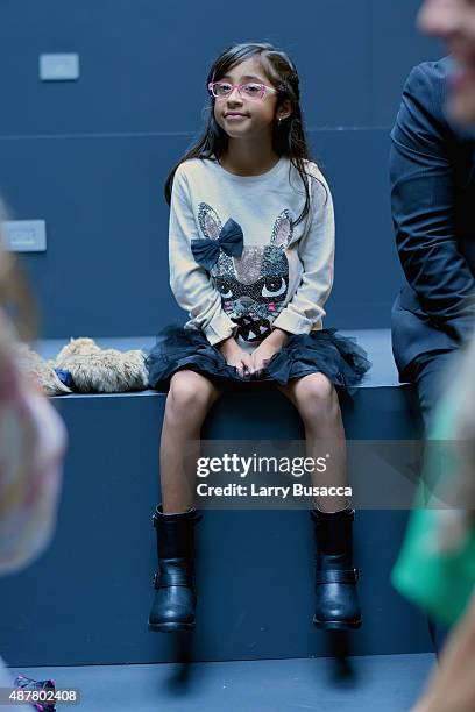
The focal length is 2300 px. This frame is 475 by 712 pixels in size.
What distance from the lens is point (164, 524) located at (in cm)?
469

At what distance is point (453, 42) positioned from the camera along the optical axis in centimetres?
201

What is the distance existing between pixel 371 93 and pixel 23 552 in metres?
5.04

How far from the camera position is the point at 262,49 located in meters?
5.16

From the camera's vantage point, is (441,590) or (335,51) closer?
(441,590)

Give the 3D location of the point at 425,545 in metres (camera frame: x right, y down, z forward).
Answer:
(0.17, 0.17, 2.06)

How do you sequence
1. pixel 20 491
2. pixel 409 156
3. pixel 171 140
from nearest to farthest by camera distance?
pixel 20 491, pixel 409 156, pixel 171 140

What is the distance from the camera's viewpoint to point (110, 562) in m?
4.93

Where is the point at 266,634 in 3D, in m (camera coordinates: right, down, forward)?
(0.06, 0.60, 4.92)

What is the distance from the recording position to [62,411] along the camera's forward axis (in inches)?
193

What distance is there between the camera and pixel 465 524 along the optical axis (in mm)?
2007

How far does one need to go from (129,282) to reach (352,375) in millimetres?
2095

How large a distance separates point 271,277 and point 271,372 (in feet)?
1.16

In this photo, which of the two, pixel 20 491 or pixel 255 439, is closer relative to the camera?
pixel 20 491

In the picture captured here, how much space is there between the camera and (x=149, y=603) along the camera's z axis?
4.93 meters

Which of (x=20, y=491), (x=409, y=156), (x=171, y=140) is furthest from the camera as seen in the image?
(x=171, y=140)

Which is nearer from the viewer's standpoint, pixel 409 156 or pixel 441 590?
pixel 441 590

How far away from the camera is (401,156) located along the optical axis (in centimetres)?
452

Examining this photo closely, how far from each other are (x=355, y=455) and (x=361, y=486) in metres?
0.07

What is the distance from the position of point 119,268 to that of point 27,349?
1965 millimetres

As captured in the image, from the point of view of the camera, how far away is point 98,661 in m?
4.94

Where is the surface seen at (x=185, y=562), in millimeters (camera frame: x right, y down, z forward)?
(-106, 422, 4694)

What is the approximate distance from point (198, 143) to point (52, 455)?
10.6 ft
